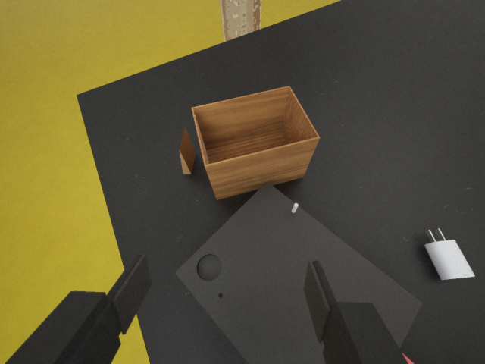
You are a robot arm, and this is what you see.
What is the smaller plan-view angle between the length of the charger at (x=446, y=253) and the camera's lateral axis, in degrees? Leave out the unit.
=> 85
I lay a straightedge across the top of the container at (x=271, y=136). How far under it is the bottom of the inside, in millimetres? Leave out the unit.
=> 93
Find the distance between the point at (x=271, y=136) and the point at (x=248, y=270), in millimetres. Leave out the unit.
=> 231
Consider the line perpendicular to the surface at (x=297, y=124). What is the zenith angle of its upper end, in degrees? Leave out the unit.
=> 90
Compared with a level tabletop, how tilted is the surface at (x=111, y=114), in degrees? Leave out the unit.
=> 0
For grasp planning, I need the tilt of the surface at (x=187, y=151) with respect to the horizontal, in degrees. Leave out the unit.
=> 90
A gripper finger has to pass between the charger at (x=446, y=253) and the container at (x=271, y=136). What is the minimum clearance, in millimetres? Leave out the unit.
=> 172
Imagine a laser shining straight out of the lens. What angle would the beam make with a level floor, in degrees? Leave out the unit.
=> 61
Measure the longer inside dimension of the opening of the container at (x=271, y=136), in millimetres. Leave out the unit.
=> 137
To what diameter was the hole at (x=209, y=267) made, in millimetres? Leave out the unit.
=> 29
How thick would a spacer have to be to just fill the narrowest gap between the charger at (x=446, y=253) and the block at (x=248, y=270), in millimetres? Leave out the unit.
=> 58
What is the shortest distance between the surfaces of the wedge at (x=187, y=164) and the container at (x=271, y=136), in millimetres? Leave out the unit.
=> 17
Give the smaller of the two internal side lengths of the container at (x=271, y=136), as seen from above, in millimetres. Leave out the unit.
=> 95
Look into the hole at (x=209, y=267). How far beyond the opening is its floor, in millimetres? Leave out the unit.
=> 8
